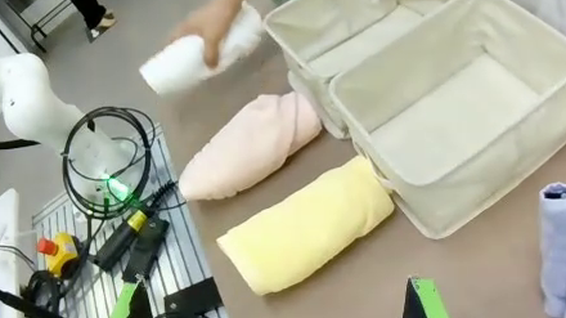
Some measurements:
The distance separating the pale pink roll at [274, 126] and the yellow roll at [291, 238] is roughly 19 cm.
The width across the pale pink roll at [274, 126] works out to 10 cm.
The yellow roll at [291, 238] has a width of 10 cm.
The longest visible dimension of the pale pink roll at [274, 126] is 24 cm.
